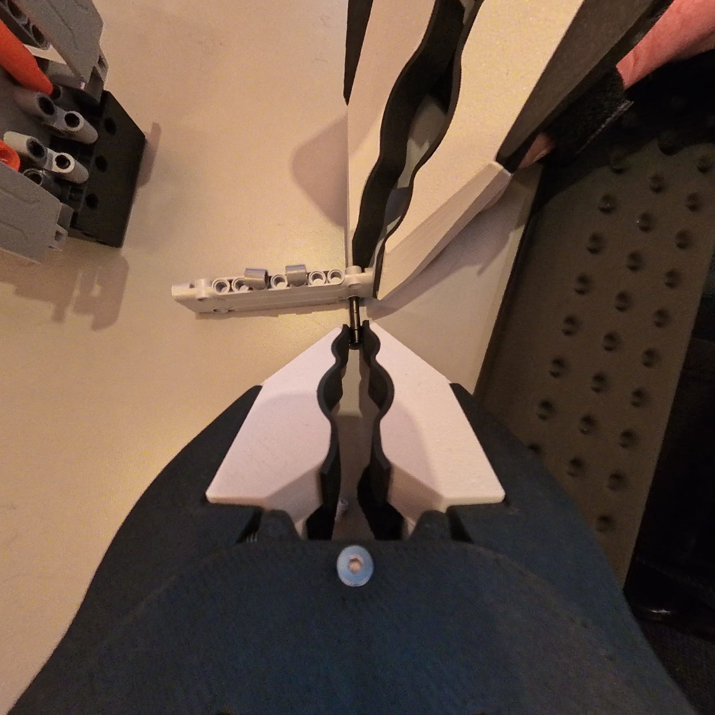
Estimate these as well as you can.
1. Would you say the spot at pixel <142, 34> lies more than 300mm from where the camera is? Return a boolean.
False
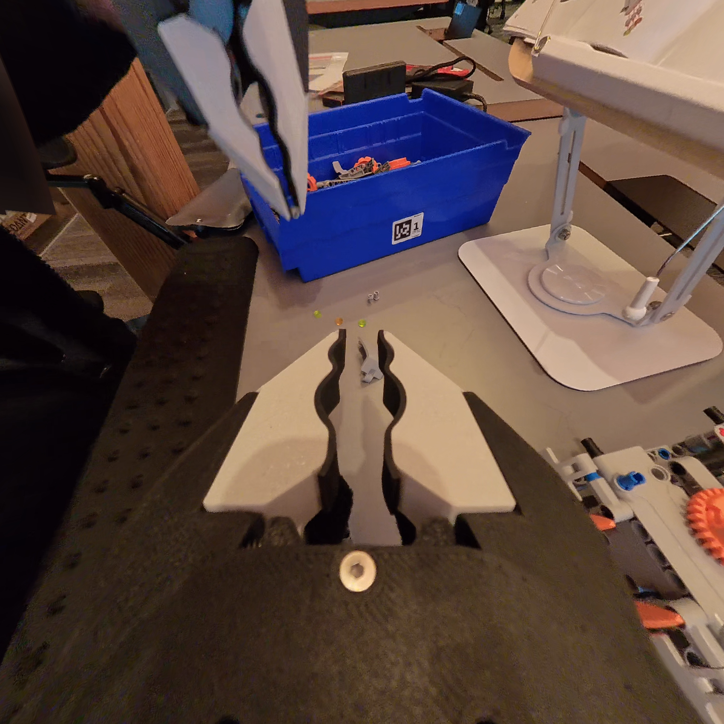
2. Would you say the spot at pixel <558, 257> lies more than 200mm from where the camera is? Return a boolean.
True
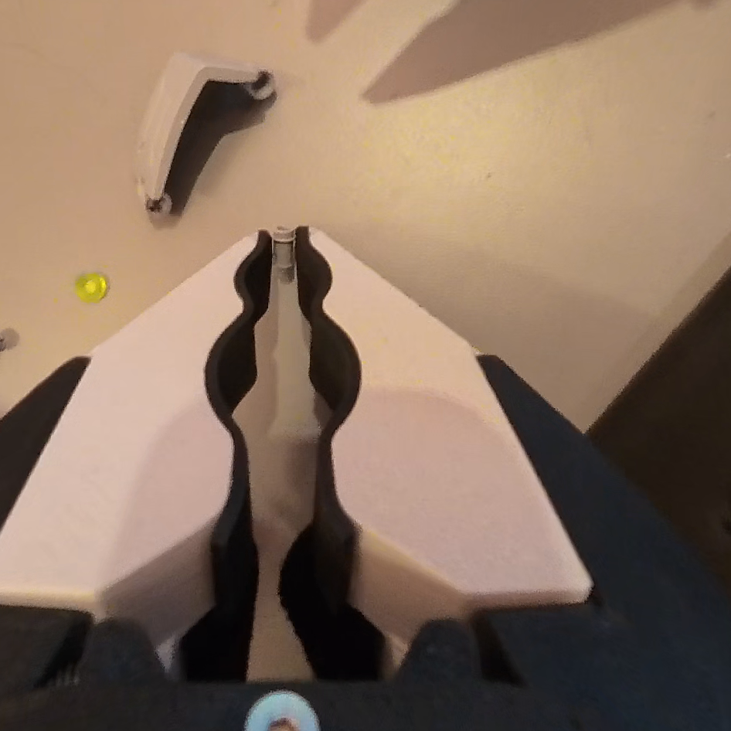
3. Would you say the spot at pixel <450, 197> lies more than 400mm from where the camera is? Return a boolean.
False
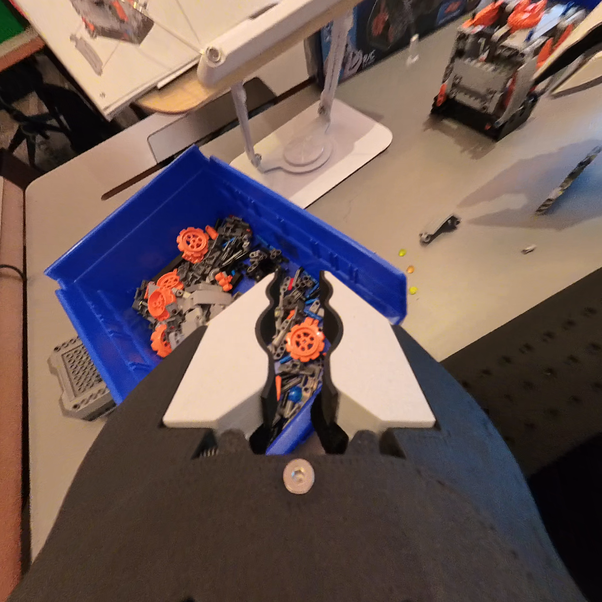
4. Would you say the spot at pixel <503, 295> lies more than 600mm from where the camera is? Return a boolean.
False
